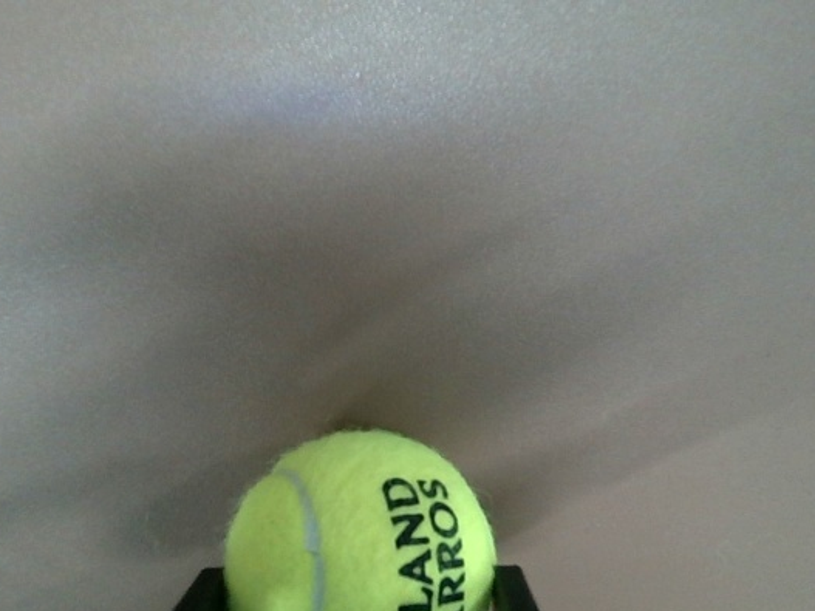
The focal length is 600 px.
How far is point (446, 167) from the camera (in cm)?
15.3
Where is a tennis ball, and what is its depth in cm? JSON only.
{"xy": [361, 557], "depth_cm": 12.0}
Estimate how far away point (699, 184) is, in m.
0.160
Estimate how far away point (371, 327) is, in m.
0.168
